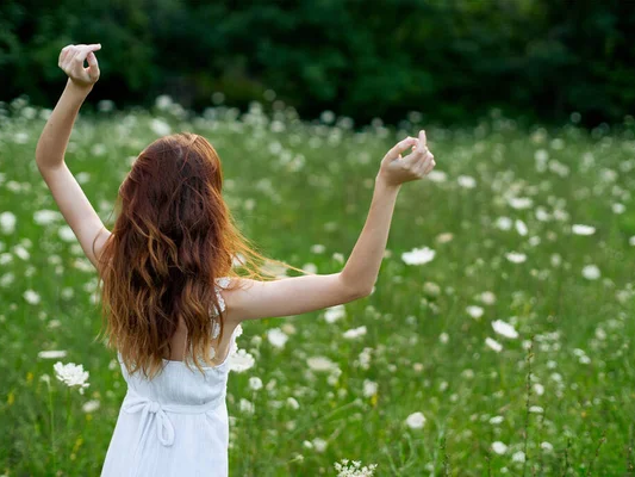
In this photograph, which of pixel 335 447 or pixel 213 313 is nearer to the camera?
pixel 213 313

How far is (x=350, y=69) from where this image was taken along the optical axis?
908 inches

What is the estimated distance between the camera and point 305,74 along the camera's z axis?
22.0m

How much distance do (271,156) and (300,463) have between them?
5.38 metres

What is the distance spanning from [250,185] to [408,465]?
485 cm

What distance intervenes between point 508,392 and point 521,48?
22153 mm

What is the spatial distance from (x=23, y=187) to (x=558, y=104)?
62.6ft

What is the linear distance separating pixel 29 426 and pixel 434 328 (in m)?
1.69

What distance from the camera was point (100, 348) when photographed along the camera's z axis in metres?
3.16

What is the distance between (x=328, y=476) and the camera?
245 cm

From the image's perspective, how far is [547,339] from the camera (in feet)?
10.3

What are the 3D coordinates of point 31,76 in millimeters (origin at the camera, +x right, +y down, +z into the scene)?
(-6289, -3552, 16871)

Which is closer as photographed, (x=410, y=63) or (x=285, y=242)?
(x=285, y=242)

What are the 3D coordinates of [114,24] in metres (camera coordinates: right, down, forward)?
(-5.34, -5.64, 20.16)

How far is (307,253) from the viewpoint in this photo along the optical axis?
5.23 meters

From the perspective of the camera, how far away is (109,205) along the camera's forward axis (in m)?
5.21

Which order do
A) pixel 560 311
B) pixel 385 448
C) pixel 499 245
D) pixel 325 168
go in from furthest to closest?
pixel 325 168
pixel 499 245
pixel 560 311
pixel 385 448

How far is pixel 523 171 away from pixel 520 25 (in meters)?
18.1

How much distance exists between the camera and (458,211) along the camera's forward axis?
5203 mm

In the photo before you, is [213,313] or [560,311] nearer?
[213,313]

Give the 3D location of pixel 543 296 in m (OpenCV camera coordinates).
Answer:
(1.10, 0.28, 3.66)

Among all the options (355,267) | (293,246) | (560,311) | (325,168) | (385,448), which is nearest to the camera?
(355,267)

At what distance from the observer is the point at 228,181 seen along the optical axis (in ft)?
21.0
